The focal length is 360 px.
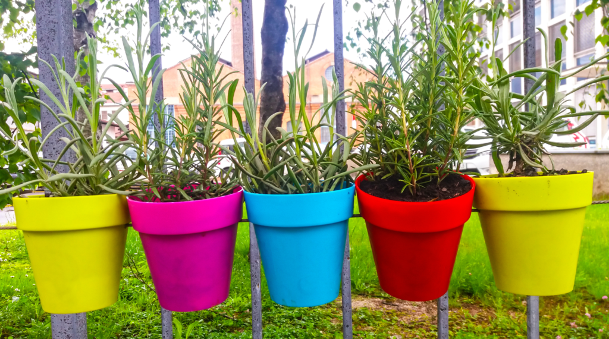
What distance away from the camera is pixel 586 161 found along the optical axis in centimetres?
401

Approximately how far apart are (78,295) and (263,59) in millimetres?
851

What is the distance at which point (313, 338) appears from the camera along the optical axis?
1.32 meters

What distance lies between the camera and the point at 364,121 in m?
0.64

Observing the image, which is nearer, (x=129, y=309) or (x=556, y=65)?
(x=556, y=65)

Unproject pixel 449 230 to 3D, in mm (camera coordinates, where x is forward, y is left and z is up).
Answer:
(507, -206, -87)

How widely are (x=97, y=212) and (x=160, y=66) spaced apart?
0.35 m

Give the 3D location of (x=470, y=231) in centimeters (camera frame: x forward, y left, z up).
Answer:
(228, -106, -40)

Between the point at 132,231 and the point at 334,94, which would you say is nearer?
the point at 334,94

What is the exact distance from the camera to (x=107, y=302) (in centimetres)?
55

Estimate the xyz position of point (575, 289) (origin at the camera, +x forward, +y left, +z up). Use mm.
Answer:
(1615, -1225, -542)

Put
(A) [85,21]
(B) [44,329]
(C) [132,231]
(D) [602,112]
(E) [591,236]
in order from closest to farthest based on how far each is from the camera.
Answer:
(D) [602,112]
(B) [44,329]
(A) [85,21]
(E) [591,236]
(C) [132,231]

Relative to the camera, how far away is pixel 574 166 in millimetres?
4027

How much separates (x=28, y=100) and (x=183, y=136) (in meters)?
0.69

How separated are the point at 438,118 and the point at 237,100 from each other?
836 centimetres

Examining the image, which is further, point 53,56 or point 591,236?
point 591,236

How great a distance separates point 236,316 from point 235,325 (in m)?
0.11

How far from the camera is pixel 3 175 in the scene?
927mm

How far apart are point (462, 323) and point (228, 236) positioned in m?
1.25

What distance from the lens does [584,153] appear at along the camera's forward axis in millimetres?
3930

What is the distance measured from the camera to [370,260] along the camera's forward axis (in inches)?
75.8

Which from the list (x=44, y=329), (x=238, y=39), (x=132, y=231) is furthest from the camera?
(x=238, y=39)

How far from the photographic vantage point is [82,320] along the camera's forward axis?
2.25 ft
